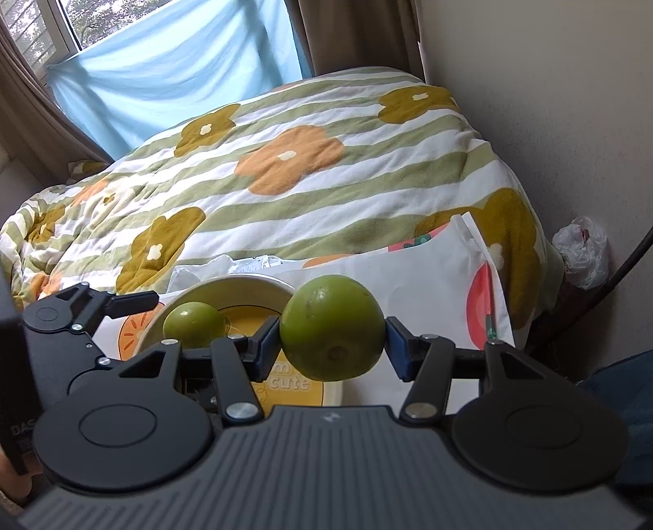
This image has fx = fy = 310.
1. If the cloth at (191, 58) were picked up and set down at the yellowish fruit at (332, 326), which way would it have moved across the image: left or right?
Right.
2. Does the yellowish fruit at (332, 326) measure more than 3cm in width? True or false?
True.
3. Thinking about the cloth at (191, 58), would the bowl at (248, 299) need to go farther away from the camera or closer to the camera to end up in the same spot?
Farther.
